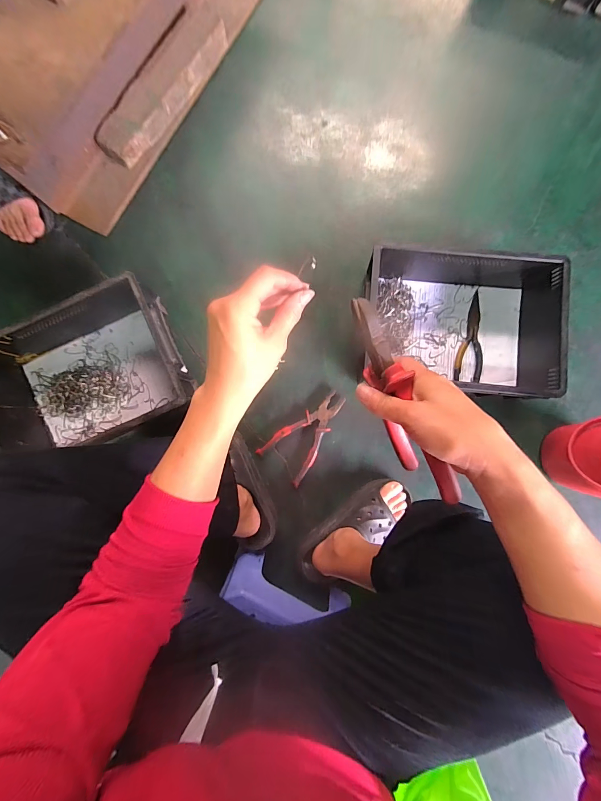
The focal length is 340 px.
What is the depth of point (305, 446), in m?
0.66
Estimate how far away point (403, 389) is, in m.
0.28
